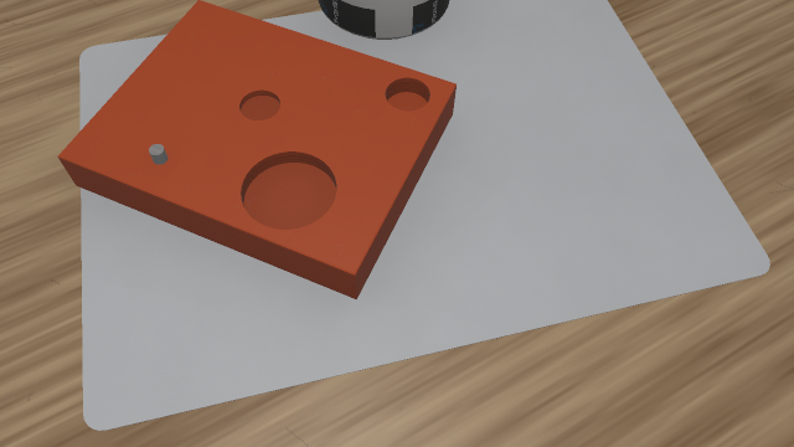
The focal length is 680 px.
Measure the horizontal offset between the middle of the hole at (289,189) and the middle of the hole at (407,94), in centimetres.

about 7.4 cm

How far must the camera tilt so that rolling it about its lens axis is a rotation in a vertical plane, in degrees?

about 57°

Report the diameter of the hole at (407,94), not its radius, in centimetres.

about 2.1 cm

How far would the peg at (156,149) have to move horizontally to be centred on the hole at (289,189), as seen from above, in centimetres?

about 5.8 cm

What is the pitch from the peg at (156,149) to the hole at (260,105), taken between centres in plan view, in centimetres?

about 5.0 cm

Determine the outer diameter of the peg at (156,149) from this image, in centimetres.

about 0.6 cm

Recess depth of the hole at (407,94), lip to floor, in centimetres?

about 1.0 cm

